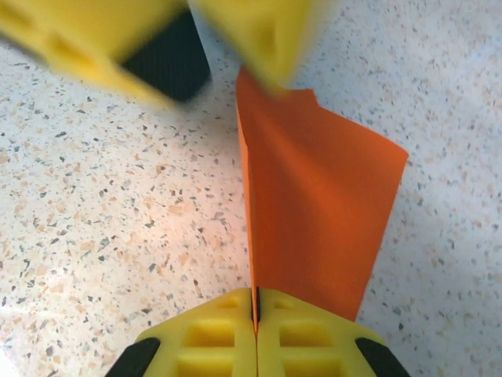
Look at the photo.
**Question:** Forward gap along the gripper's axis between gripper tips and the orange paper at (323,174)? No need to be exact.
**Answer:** 0.06 m

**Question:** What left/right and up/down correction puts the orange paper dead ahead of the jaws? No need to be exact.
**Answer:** Right 0.03 m, up 0.02 m

